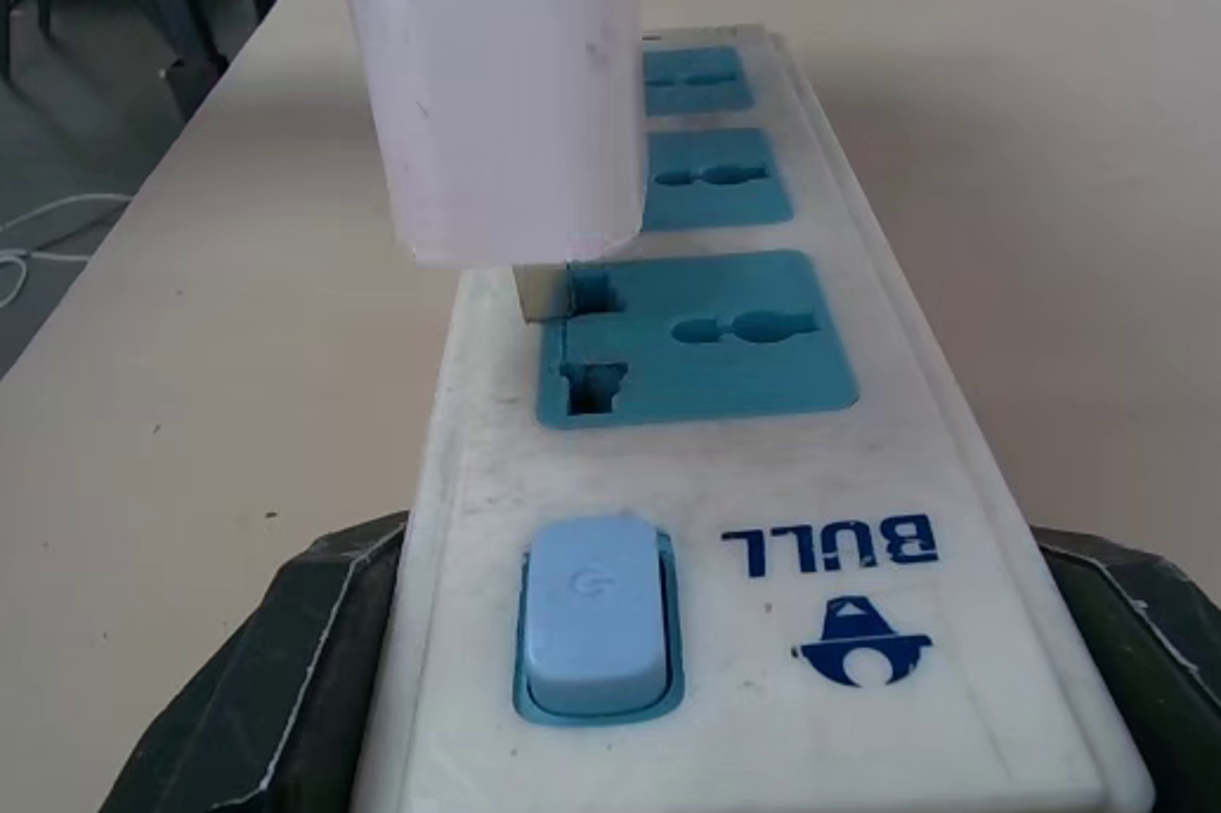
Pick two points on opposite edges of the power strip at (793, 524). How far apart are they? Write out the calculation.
True size ~ 5.7 cm
Edge pixels: (426, 448), (1052, 579)
Size in the image = sqrt((1052 - 426)**2 + (579 - 448)**2) = 640 px
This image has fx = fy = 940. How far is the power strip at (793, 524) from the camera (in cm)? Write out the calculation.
Distance = focal length * true size / size in the image = 940 * 5.7 / 640 = 8.4 cm
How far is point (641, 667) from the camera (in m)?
0.067
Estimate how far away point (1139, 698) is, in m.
0.067
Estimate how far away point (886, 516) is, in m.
0.079
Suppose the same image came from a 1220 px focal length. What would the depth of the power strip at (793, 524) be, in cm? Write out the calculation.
Distance = focal length * true size / size in the image = 1220 * 5.7 / 640 = 10.9 cm
